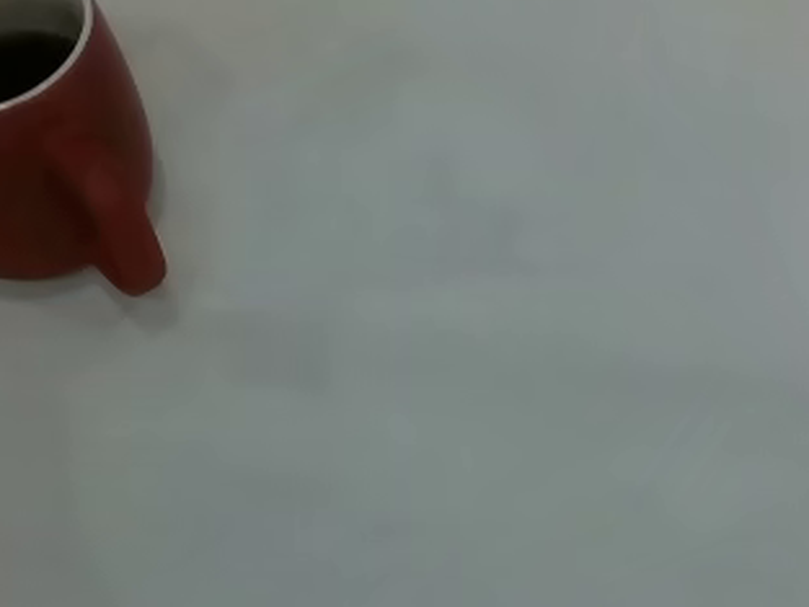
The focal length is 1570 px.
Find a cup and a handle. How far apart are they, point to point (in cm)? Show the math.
Cup: at (24, 187), depth ≈ 54.3 cm
Handle: at (133, 257), depth ≈ 55.5 cm
Offset in the image plane ≈ 4.1 cm
Depth offset = 55.5 - 54.3 = 1.2 cm
Straight-line distance = √(offset in the image plane² + depth offset²) = √(4.1² + 1.2²) = 4.3 cm
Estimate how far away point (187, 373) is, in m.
0.572
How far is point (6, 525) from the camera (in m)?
0.542
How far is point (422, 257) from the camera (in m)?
0.596
